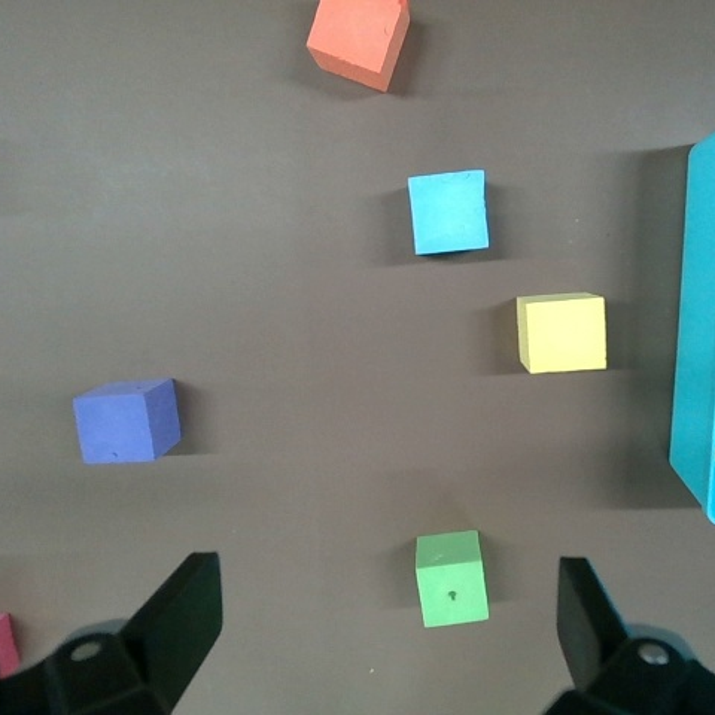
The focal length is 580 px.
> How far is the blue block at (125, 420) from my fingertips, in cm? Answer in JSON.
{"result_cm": 41.0}
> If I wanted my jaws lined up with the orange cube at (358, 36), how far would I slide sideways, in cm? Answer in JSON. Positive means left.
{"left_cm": 4.2}
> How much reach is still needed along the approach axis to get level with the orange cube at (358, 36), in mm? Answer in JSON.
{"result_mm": 300}
